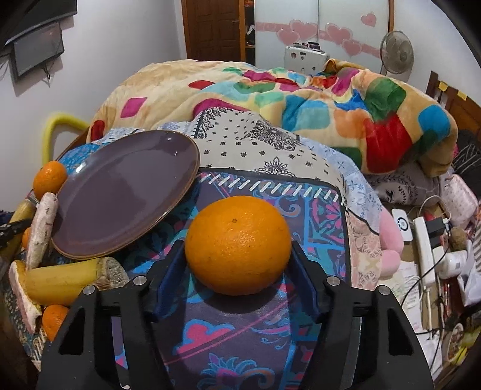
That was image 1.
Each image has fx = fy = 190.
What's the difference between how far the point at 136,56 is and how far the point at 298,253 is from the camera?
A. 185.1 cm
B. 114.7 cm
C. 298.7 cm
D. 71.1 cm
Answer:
B
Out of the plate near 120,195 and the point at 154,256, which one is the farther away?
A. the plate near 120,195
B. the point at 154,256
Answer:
A
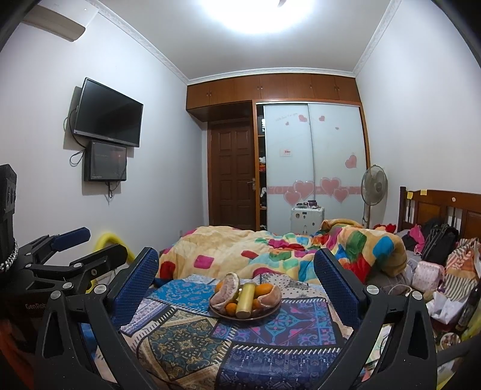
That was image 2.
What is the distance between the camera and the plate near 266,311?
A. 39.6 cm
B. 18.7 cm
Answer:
A
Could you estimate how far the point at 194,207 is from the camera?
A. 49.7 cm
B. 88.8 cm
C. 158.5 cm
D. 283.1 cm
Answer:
D
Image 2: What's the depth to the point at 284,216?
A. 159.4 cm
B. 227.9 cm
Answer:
B
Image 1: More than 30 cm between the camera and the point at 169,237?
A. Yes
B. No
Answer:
B
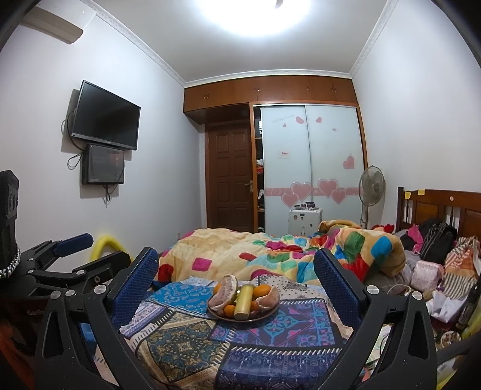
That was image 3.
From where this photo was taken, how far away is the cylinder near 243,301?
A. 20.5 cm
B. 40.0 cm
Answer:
B
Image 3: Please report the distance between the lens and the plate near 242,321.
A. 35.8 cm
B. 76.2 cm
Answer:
A
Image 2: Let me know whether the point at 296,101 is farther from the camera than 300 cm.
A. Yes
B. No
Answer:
B
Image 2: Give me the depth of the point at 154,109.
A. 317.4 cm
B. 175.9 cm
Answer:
B
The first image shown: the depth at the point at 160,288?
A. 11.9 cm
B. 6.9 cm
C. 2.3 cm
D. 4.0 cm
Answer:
B
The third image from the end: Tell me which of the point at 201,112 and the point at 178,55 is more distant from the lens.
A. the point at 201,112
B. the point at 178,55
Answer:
B
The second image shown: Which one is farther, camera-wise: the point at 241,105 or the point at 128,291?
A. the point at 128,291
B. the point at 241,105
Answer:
B
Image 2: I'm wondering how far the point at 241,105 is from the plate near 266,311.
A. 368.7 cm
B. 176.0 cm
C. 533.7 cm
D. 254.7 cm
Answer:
D
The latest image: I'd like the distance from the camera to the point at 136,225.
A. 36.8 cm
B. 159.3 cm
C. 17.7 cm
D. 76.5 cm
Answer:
B
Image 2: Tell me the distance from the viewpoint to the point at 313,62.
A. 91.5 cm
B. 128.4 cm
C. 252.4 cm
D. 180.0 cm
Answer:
D
